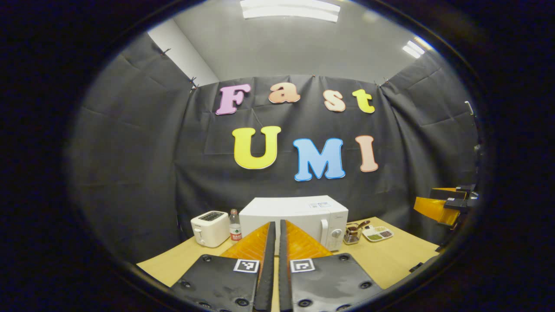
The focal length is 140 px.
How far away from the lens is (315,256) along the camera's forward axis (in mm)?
66

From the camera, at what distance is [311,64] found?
1.930 metres

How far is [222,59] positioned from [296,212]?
2859 millimetres

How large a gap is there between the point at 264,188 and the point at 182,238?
3.008ft

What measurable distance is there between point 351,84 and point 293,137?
37.10 inches

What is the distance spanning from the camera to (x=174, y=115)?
0.897 m

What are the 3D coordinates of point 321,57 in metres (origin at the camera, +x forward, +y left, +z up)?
(1.706, -0.777, 1.991)

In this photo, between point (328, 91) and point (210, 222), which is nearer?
point (210, 222)

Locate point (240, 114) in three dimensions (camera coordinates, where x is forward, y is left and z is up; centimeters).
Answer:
(102.5, 29.0, 39.4)

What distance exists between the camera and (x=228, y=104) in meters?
1.063

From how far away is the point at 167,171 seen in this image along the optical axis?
2.624 feet

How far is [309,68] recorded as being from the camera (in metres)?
2.034

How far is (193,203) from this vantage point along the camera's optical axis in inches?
34.37

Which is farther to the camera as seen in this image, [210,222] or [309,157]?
[309,157]

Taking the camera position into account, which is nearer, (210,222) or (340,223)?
(340,223)

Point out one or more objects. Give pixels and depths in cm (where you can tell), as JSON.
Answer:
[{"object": "white toaster", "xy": [210, 227], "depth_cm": 52.9}, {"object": "wire basket", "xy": [352, 234]}, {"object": "small bottle", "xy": [234, 231], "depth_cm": 60.0}, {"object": "wooden table", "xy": [390, 260]}, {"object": "white microwave", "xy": [295, 215], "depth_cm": 48.1}]

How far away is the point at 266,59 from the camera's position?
1.892 meters

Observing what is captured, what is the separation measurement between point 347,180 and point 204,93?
1544 millimetres
